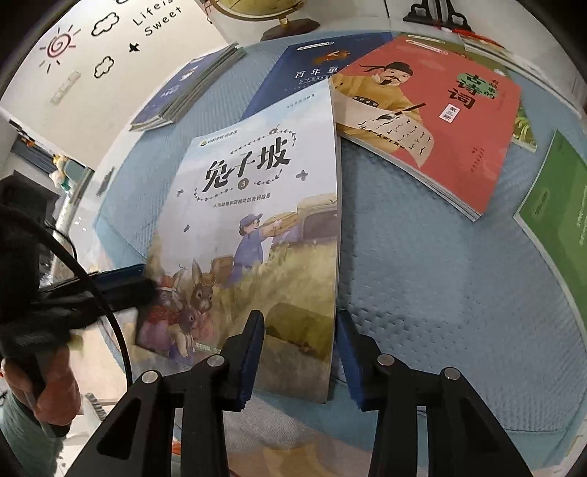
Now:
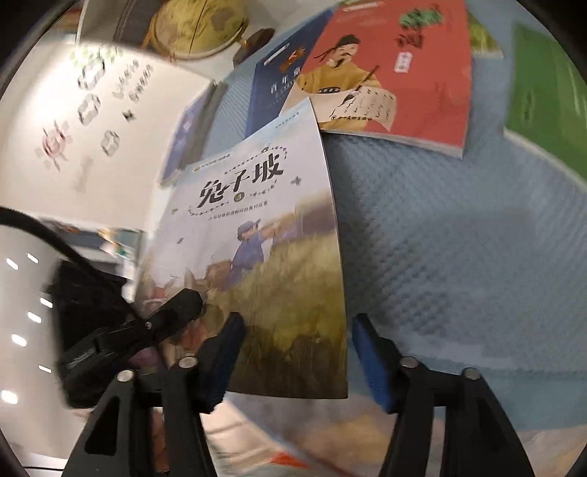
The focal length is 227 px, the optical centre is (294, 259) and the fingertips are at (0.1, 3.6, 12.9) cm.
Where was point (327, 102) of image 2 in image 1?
[360, 110]
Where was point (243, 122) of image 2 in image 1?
[250, 92]
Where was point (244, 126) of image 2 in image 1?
[250, 96]
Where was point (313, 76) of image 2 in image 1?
[352, 81]
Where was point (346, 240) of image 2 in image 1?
[344, 258]
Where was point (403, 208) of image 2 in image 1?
[405, 242]
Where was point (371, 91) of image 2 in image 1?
[410, 122]
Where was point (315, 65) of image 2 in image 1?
[359, 73]
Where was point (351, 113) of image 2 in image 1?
[383, 132]
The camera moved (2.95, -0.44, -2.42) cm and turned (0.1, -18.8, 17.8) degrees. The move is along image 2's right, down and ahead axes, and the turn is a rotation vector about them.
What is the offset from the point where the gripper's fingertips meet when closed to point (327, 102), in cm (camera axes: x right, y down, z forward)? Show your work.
In image 1: (360, 110)
Lens distortion: significant, but it mostly cancels in the depth
Without the rotation = (360, 110) rotated by (-0.1, 18.8, -17.8) degrees = (392, 65)
Disparity in x = 392 − 327 = 65 px
Pixels from centre = 392 − 294 = 98 px
Depth = (focal length × move right − pixels from centre × move ahead) / disparity = (227 × 2.95 − 98 × (-2.42)) / 65 = (669.65 − (-237.16)) / 65 = 906.81 / 65 = 14.0 cm
Right of the camera ≈ 2.5 cm
Down from the camera ≈ -11.9 cm
From the fingertips = (right, down, depth) − fingertips = (2.5, -11.9, 14.0) − (0.1, 3.6, 12.9) = (2.4, -15.5, 1.1) cm
Would the fingertips close on that exact spot? no
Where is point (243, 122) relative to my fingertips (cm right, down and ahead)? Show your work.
In image 1: (250, 92)
Lens distortion: too large to triangulate
Estimated depth ≈ 25.3 cm
Right of the camera ≈ -6.7 cm
Down from the camera ≈ -18.1 cm
From the fingertips = (right, down, depth) − fingertips = (-6.7, -18.1, 25.3) − (0.1, 3.6, 12.9) = (-6.8, -21.7, 12.4) cm
Would the fingertips close on that exact spot? no
